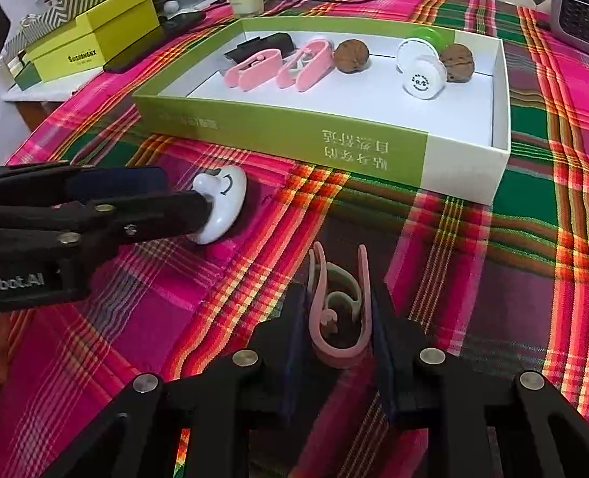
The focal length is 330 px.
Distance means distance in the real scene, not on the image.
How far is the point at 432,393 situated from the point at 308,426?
0.181 ft

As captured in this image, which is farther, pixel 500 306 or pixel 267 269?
pixel 267 269

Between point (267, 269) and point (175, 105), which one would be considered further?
point (175, 105)

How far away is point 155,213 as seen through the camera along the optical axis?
0.398ft

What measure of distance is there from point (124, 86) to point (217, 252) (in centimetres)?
28.8

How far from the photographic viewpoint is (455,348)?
0.109 m

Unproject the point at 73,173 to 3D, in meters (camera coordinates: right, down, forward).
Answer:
(-0.120, -0.032, 0.146)

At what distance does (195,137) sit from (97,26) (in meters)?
0.366

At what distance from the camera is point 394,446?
94mm

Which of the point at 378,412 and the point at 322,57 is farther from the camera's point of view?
the point at 322,57

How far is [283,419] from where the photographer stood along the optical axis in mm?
67

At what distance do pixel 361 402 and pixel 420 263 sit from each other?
63 mm

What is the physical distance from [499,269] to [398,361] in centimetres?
7.8

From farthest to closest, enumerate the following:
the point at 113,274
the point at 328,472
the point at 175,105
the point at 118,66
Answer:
1. the point at 118,66
2. the point at 175,105
3. the point at 113,274
4. the point at 328,472

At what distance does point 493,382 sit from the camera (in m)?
0.065

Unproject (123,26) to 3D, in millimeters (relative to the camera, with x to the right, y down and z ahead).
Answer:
(-287, -326, 396)

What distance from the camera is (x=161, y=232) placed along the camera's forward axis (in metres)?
0.125

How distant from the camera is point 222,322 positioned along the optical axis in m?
0.135

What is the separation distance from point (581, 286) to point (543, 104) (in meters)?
0.153

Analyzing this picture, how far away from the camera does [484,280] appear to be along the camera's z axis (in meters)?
0.120

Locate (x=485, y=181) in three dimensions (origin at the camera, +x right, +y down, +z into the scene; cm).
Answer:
(8.6, -2.5, 12.9)

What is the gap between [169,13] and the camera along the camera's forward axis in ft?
1.709

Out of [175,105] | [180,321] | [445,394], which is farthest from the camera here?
[175,105]
